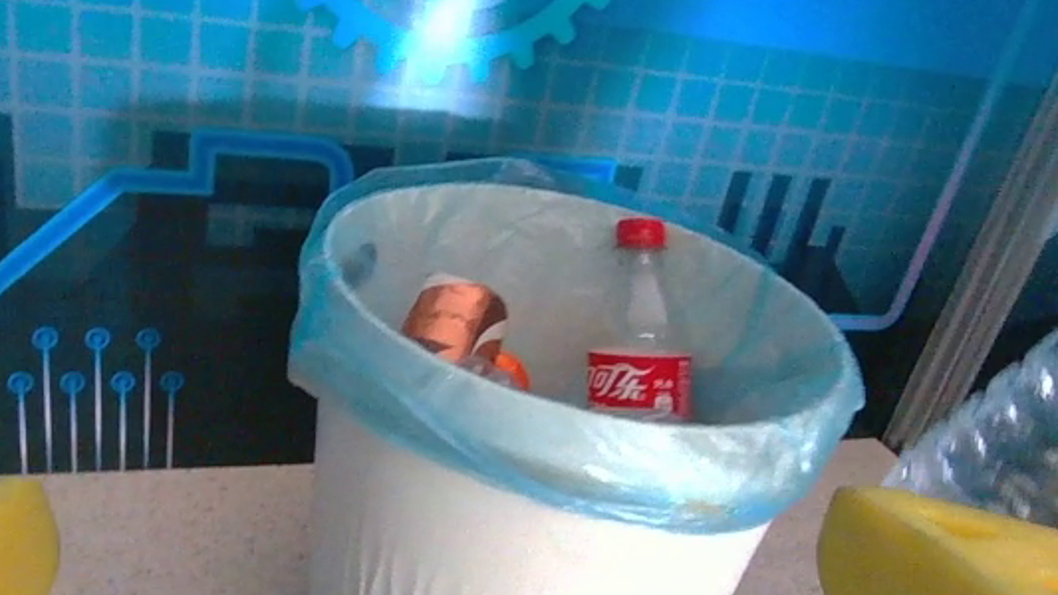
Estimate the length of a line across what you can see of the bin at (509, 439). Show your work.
Real size ≈ 23.3 cm
Edges: (316, 439), (840, 439)
Size in pixels = 840 - 316 = 524 px
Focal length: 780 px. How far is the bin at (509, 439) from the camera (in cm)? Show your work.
Depth = focal length * real size / size in pixels = 780 * 23.3 / 524 = 34.7 cm
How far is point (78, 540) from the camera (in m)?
0.560
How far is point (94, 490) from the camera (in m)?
0.607
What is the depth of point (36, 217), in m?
0.537
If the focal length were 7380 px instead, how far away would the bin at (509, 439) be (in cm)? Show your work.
Depth = focal length * real size / size in pixels = 7380 * 23.3 / 524 = 328.2 cm
